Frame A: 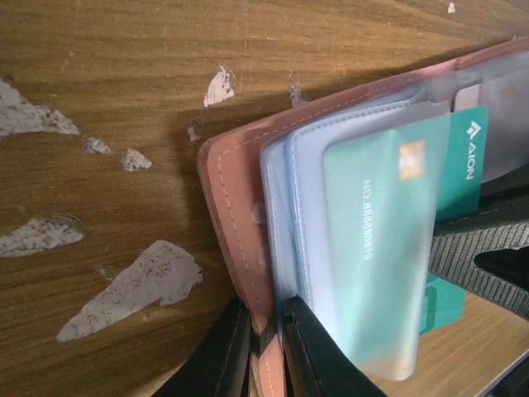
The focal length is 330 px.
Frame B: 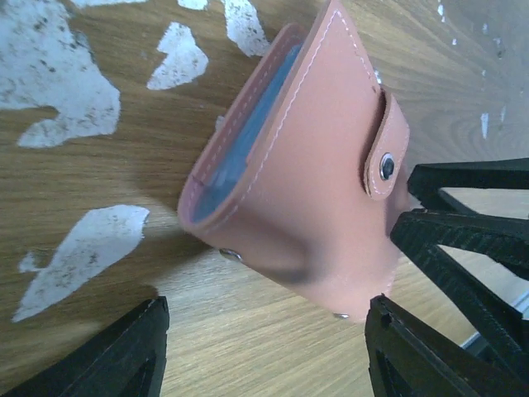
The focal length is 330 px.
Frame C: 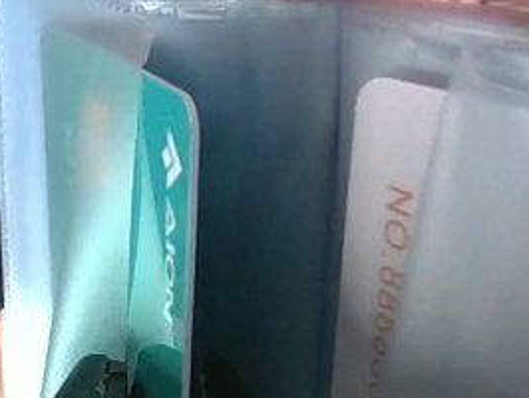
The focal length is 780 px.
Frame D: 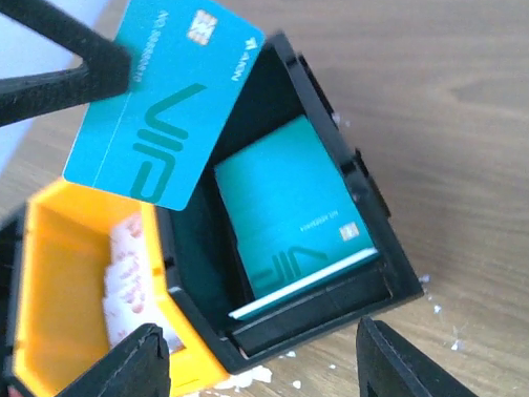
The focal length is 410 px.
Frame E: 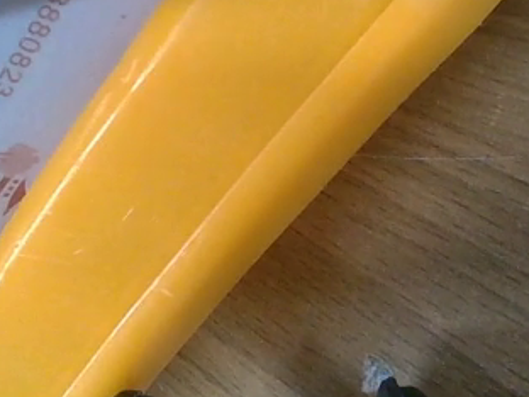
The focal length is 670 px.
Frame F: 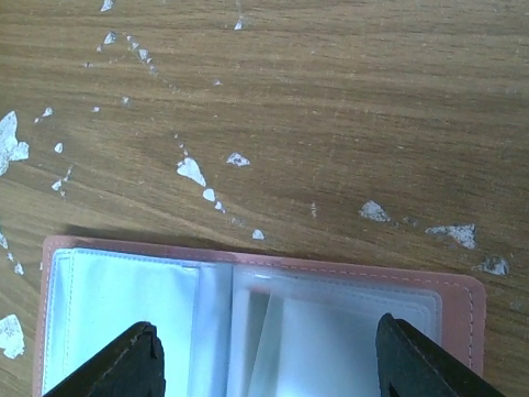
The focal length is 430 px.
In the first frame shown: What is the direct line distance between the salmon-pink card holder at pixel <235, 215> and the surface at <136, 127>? The distance is about 30 mm.
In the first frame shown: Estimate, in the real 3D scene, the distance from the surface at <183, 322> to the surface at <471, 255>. Somewhere around 90 mm.
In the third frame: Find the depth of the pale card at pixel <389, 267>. 82 mm, roughly.
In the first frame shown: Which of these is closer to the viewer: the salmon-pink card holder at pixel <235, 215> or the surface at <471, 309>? That's the salmon-pink card holder at pixel <235, 215>.
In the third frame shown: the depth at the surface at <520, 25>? Roughly 68 mm.
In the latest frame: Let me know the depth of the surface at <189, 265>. 141 mm.
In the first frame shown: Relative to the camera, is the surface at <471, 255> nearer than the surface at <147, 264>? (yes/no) No.
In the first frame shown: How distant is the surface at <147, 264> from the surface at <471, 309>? Close to 198 mm.
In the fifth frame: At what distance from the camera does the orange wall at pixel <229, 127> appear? Around 78 mm.
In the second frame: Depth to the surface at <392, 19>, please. 133 mm.
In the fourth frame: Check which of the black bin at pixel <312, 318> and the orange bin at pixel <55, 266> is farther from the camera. the orange bin
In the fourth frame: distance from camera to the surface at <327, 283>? Roughly 204 mm.
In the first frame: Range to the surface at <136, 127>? Looks like 68 mm.
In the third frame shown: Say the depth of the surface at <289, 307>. Estimated at 94 mm.
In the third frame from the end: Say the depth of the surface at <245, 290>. The surface at <245, 290> sits about 278 mm away.
